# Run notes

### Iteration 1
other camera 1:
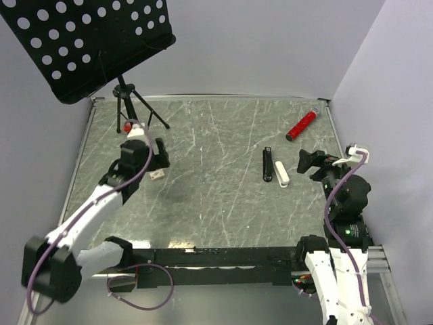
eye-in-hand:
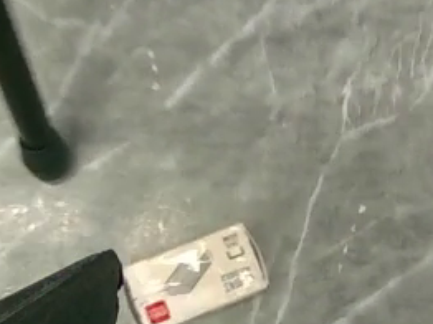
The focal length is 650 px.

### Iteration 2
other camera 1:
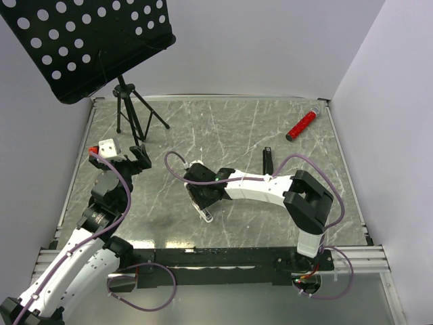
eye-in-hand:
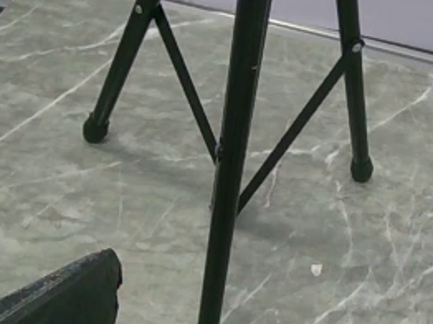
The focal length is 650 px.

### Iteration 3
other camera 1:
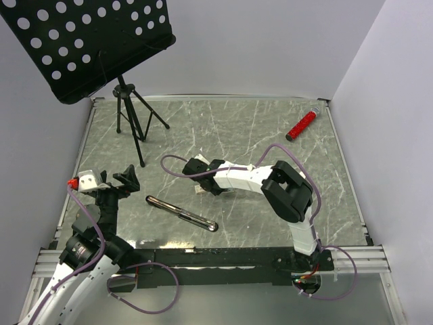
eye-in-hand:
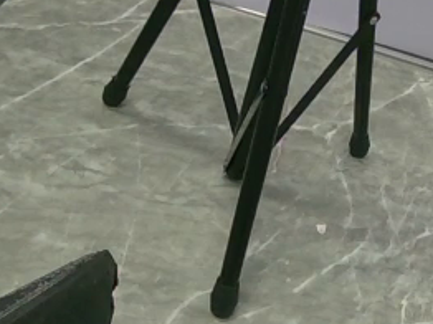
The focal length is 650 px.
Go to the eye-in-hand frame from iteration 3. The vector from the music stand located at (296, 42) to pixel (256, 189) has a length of 0.092 metres.
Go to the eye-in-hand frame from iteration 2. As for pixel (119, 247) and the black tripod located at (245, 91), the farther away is pixel (119, 247).
